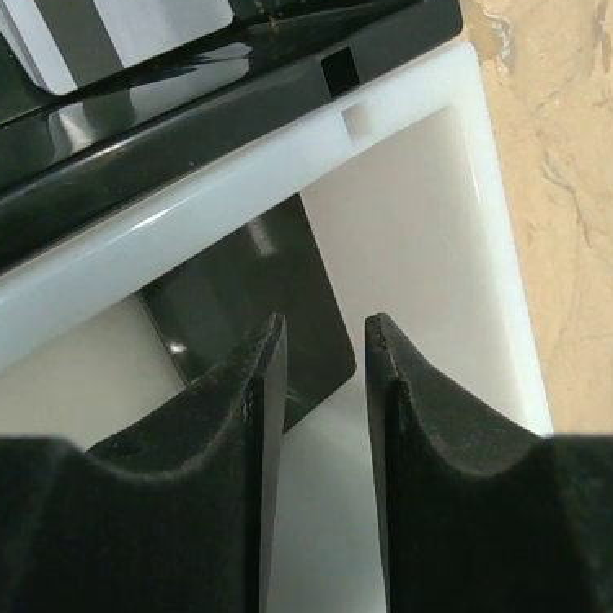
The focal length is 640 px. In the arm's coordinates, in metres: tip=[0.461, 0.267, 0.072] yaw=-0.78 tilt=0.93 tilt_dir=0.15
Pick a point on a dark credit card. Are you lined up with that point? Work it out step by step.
Dark credit card: pixel (271, 291)
Spot straight below the gripper: (226, 290)
Error right in the image ≈ 0.016 m
Error up in the image ≈ -0.003 m
Image right, in the arm's axes = (cos(yaw), sin(yaw)) = (cos(-0.78), sin(-0.78)) = (0.711, -0.703)
Image up, in the arm's axes = (-sin(yaw), cos(yaw)) = (0.703, 0.711)
Move = error right · image right + error up · image up = 0.016 · (0.711, -0.703) + (-0.003) · (0.703, 0.711) = (0.009, -0.013) m
New position = tip + move = (0.461, 0.267) + (0.009, -0.013) = (0.470, 0.254) m
Length of the move = √(0.009² + (-0.013)²) = 0.016 m
Lined up (within 0.02 m)? 0.016 < 0.02, so yes
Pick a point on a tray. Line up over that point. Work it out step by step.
Tray: pixel (483, 233)
Spot straight below the gripper: (226, 290)
Error right in the image ≈ 0.030 m
Error up in the image ≈ 0.021 m
Image right, in the arm's axes = (cos(yaw), sin(yaw)) = (cos(-0.78), sin(-0.78)) = (0.711, -0.703)
Image up, in the arm's axes = (-sin(yaw), cos(yaw)) = (0.703, 0.711)
Move = error right · image right + error up · image up = 0.030 · (0.711, -0.703) + 0.021 · (0.703, 0.711) = (0.036, -0.006) m
New position = tip + move = (0.461, 0.267) + (0.036, -0.006) = (0.497, 0.261) m
Length of the move = √(0.036² + (-0.006)²) = 0.036 m
Lined up to begin with (within 0.02 m)? 0.036 ≥ 0.02, so no
